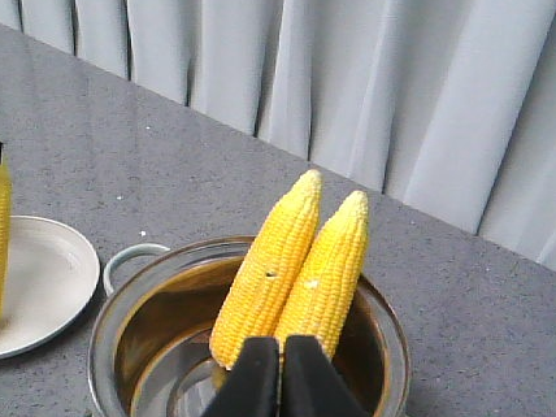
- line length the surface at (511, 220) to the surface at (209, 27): 461 millimeters.
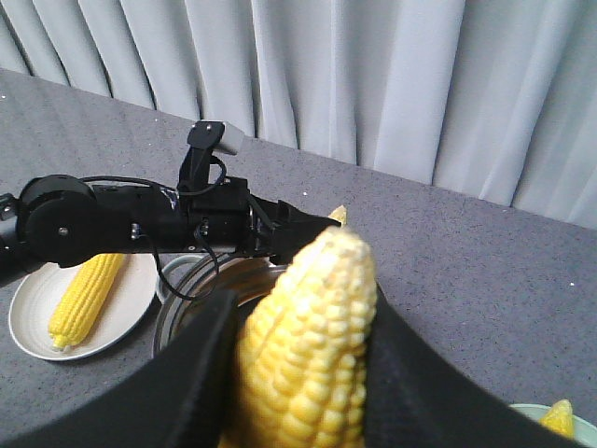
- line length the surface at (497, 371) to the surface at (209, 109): 689 millimeters.
